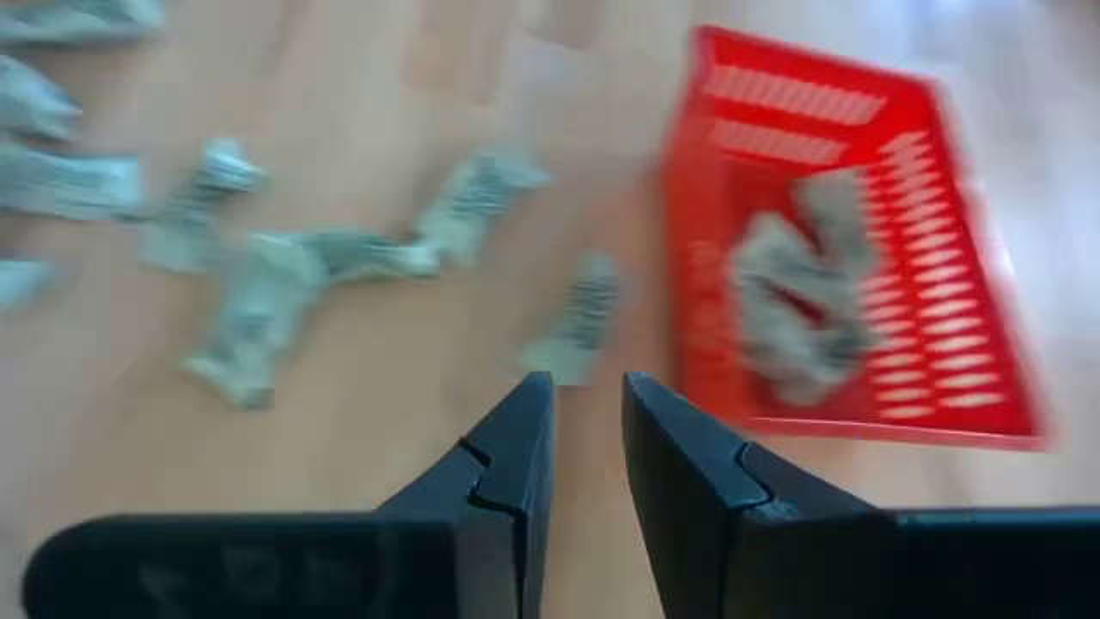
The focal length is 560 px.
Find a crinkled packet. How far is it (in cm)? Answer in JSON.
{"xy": [78, 188], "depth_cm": 18.1}
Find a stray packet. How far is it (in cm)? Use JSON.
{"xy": [502, 172], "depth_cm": 22.2}
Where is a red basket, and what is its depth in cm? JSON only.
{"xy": [793, 112], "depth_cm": 23.7}
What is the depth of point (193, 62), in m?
0.214
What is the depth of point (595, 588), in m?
0.178
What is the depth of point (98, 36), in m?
0.203
